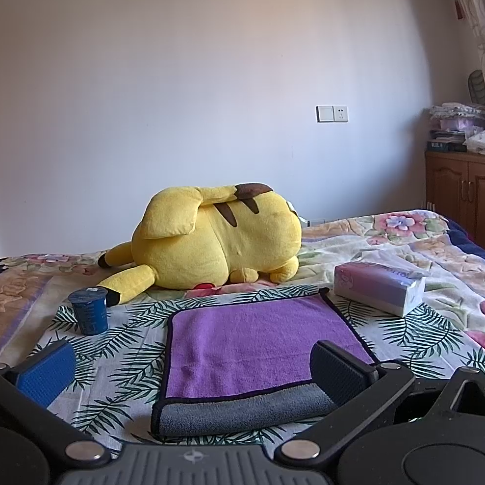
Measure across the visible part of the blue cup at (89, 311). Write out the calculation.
Real span ≈ 6.0 cm
Endpoints: (74, 316), (108, 305)
Apparent span = sqrt((108 - 74)^2 + (316 - 305)^2) = 36 px
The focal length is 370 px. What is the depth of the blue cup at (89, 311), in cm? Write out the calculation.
Distance = focal length * real span / apparent span = 370 * 6.0 / 36 = 61.7 cm
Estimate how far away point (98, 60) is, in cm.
159.1
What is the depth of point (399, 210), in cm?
181.0
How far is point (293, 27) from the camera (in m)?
1.546
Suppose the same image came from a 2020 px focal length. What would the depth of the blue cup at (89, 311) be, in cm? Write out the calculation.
Distance = focal length * real span / apparent span = 2020 * 6.0 / 36 = 336.7 cm
